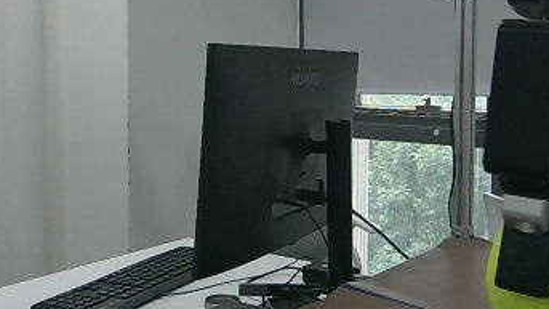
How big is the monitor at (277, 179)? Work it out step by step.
Physical span ≈ 31.6 cm
Edge pixels: (273, 252), (285, 49)
Span in the image = √((285 − 273)² + (252 − 49)²) = 203 px
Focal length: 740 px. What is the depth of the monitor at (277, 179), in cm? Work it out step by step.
Distance = focal length × physical span ÷ span in the image = 740 × 31.6 ÷ 203 = 115.2 cm
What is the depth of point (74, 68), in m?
2.460
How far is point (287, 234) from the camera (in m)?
1.197
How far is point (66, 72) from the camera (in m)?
2.485
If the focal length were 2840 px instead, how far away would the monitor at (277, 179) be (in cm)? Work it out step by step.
Distance = focal length × physical span ÷ span in the image = 2840 × 31.6 ÷ 203 = 442.1 cm
